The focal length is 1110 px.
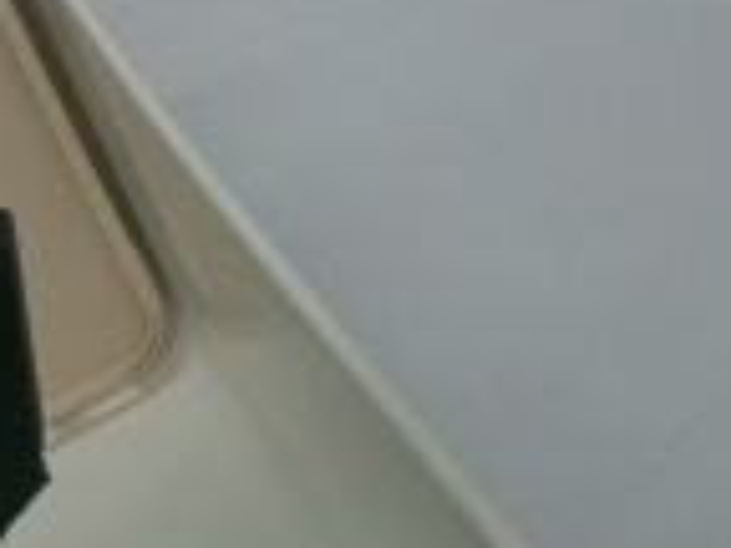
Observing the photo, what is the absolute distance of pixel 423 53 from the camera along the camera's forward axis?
13.41 inches

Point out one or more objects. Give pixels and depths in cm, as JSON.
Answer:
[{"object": "white tray", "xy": [423, 449], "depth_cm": 13.4}]

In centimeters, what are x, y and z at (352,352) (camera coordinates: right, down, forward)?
(-0.1, 1.0, 14.5)

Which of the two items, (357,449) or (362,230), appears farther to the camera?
(362,230)

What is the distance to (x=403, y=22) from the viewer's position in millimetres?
353

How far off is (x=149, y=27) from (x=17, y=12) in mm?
106

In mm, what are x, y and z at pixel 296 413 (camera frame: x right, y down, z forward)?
(-11, 24, 200)

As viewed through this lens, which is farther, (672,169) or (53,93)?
(672,169)

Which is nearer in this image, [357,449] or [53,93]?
[357,449]

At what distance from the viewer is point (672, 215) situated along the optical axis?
0.918 ft

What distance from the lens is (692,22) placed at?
0.33 m

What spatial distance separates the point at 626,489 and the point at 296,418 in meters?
0.07

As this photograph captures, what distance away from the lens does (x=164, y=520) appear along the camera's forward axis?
0.24 m

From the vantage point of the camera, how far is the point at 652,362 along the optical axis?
25.0 cm

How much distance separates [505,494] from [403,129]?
123mm

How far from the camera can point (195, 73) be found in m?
0.35

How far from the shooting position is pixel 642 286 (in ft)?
0.87

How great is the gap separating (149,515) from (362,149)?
0.390 feet
